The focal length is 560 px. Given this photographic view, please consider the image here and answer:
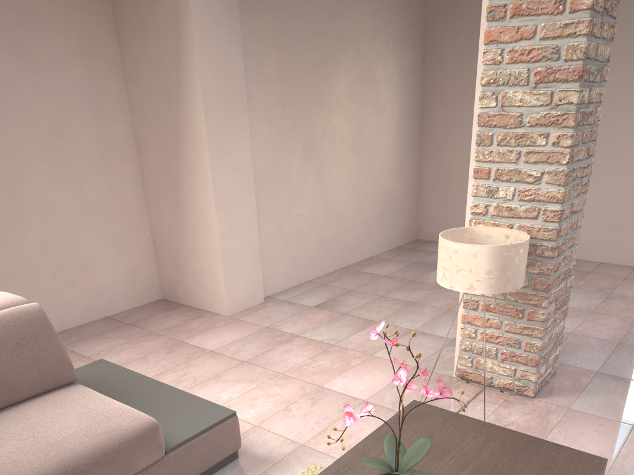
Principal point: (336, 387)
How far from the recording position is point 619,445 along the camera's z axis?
246 cm

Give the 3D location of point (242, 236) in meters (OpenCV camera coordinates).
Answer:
(-0.67, -1.08, 4.00)

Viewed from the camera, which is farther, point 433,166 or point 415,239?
point 415,239

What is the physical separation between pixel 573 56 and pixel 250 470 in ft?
6.88

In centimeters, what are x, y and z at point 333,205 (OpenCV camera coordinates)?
(-2, -158, 486)

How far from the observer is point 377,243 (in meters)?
5.58

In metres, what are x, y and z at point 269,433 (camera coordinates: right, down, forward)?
(-0.31, 0.22, 2.62)

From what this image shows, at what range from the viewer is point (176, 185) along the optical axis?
3889mm

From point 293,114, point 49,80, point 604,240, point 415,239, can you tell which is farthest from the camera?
point 415,239

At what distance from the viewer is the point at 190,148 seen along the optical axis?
367 cm

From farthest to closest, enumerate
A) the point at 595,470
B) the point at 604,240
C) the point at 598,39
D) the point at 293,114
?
the point at 604,240
the point at 293,114
the point at 598,39
the point at 595,470

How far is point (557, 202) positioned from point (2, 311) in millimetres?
2310

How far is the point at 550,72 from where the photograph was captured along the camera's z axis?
2.26 meters

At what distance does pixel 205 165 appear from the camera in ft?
12.0

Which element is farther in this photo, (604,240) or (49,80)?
(604,240)

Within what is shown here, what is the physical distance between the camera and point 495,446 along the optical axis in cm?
185

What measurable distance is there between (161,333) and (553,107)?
105 inches

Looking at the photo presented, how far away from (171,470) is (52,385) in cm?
59

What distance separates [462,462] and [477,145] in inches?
61.6

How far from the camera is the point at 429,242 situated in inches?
237

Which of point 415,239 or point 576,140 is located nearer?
point 576,140

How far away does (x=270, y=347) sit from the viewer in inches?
140

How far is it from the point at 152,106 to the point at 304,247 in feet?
5.03
